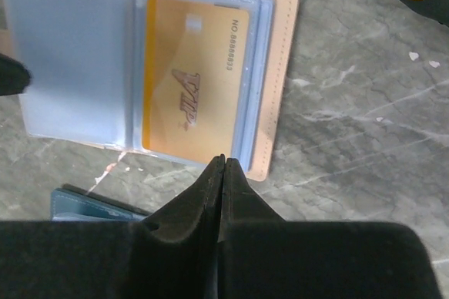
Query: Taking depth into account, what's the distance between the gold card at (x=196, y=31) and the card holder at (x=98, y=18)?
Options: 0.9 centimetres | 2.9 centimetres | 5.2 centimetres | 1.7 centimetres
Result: 5.2 centimetres
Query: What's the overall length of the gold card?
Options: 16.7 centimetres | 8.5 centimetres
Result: 8.5 centimetres
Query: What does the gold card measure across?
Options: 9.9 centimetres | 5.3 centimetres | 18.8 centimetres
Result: 5.3 centimetres
